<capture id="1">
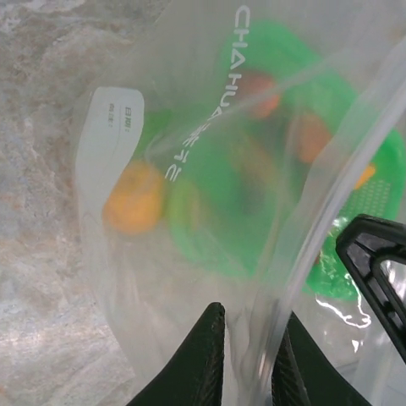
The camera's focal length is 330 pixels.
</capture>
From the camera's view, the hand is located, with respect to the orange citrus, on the right.
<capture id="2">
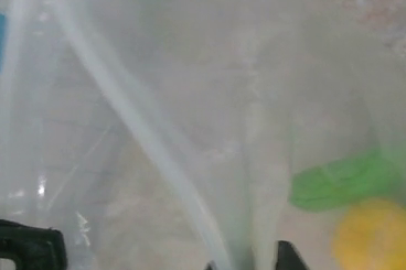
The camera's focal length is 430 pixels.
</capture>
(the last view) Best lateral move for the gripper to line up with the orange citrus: right.
